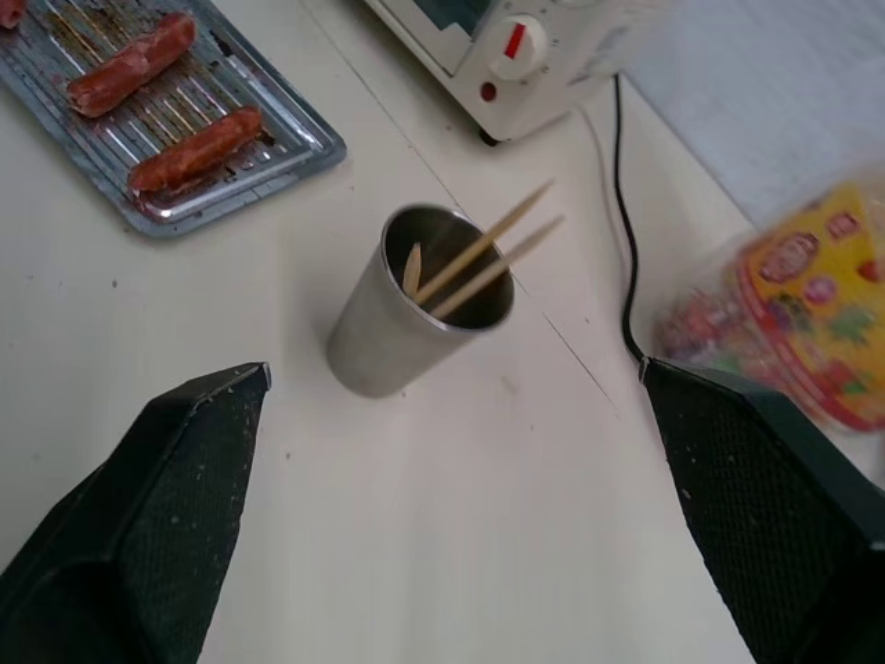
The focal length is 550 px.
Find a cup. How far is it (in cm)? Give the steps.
Location: (385, 339)
Edges: (375, 250), (445, 356)
Span in pixels = √((445 - 375)² + (356 - 250)²) = 127 px
Real span ≈ 5.7 cm
Distance from the camera = focal length · real span / span in pixels = 550 · 5.7 / 127 = 24.7 cm
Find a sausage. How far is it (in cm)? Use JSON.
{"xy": [97, 93], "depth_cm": 27.1}
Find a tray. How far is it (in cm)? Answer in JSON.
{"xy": [62, 38], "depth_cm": 28.9}
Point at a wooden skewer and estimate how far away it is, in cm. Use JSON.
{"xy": [490, 277], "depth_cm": 25.2}
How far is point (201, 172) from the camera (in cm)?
29.1
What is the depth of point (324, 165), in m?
0.349
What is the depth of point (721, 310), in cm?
42.6
